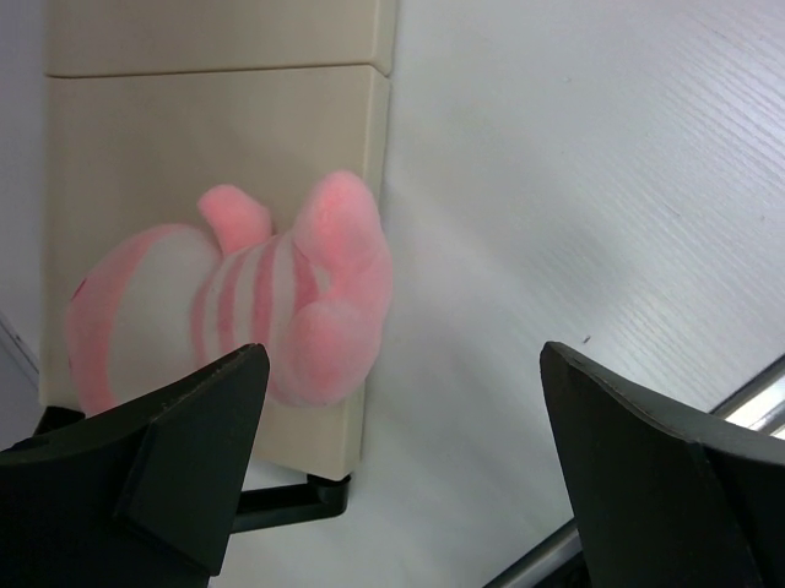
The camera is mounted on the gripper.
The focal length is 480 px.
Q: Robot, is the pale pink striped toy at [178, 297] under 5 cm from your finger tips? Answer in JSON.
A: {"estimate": false}
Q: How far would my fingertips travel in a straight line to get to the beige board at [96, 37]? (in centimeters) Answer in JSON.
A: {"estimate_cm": 31}
